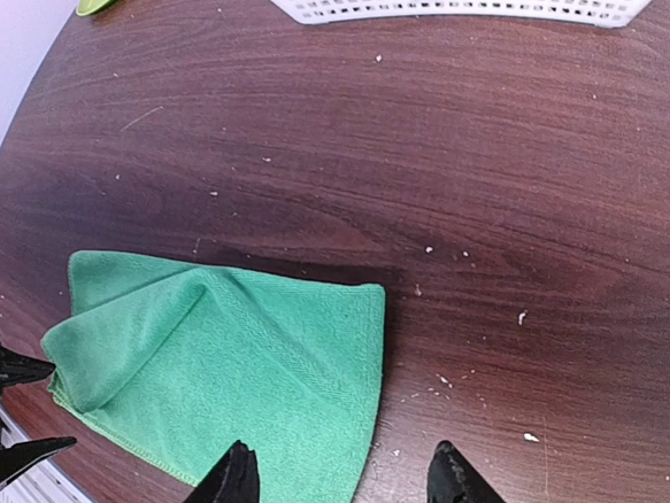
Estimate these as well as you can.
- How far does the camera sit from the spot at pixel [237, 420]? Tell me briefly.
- Approximately 224 mm.
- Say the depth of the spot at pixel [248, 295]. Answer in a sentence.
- The depth is 232 mm.
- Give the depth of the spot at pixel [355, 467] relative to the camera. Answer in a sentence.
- I'd estimate 197 mm.
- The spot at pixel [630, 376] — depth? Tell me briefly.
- 170 mm from the camera.
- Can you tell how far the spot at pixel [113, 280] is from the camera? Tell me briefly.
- 278 mm, roughly.
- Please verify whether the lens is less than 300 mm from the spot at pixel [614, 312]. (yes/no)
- yes
